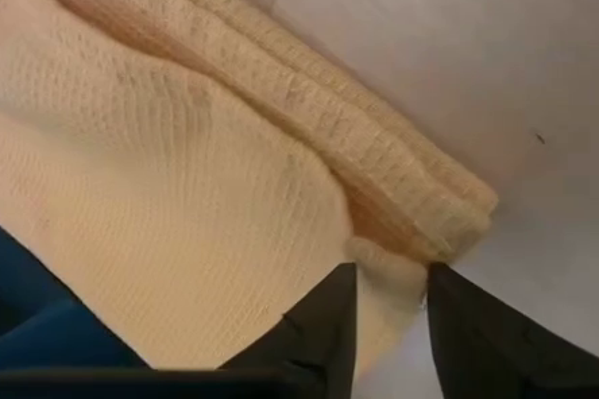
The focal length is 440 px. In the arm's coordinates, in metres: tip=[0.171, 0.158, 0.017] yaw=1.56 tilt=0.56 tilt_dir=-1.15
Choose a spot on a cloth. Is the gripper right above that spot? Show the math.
Cloth: pixel (180, 155)
Spot straight below the gripper: (397, 275)
Gap right in the image: about -0.077 m
Gap up in the image: about 0.013 m
Image right, in the arm's axes = (cos(yaw), sin(yaw)) = (cos(1.56), sin(1.56)) = (0.011, 1.000)
Image up, in the arm's axes = (-sin(yaw), cos(yaw)) = (-1.000, 0.011)
Move = gap right * image right + gap up * image up = -0.077 * (0.011, 1.000) + 0.013 * (-1.000, 0.011) = (-0.014, -0.077) m
Goal = tip + move = (0.171, 0.158) + (-0.014, -0.077) = (0.157, 0.081) m
Distance to move = sqrt((-0.014)^2 + (-0.077)^2) = 0.078 m
Lined up (within 0.02 m)? 0.078 >= 0.02, so no
